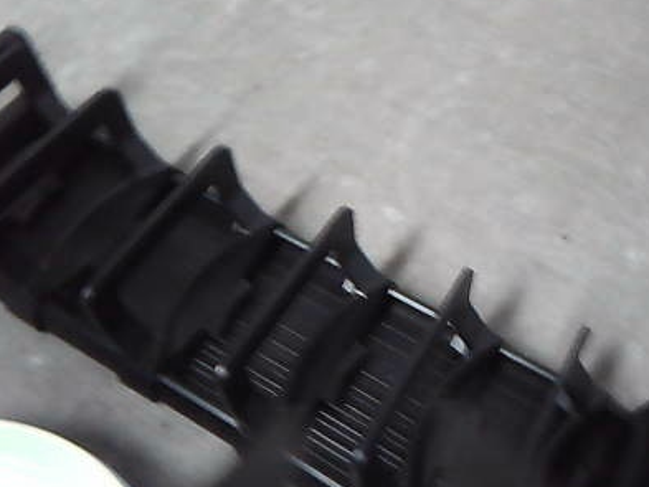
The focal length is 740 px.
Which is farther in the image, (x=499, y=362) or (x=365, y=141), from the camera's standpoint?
(x=365, y=141)

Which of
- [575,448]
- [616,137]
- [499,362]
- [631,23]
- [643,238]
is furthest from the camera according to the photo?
[631,23]

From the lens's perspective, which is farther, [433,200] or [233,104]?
[233,104]

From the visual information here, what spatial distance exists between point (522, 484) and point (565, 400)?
0.276 metres

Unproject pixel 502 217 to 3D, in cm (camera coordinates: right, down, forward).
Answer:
(10.7, -1.6, 44.1)

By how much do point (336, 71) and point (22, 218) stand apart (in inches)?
8.73

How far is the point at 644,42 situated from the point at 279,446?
0.500 m

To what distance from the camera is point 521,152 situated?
0.467 metres

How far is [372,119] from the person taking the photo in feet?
1.597

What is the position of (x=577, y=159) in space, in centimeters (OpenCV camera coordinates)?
(15.9, -5.3, 46.3)

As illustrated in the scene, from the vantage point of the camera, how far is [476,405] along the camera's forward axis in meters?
0.369

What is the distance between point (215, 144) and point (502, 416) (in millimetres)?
245

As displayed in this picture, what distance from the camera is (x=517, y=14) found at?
0.537 meters

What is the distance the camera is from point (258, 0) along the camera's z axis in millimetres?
552

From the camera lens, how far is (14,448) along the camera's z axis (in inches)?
13.88

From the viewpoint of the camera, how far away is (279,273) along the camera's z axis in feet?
1.327

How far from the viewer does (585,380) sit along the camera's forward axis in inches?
13.63

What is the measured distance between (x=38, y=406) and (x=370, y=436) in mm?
183

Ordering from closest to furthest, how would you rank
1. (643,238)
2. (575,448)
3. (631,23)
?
(575,448), (643,238), (631,23)

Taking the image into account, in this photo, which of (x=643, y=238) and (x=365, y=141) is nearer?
(x=643, y=238)

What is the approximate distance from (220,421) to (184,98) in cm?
23.6

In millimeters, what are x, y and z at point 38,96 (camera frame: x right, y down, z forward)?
(-157, -81, 423)

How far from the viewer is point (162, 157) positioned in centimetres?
47.5
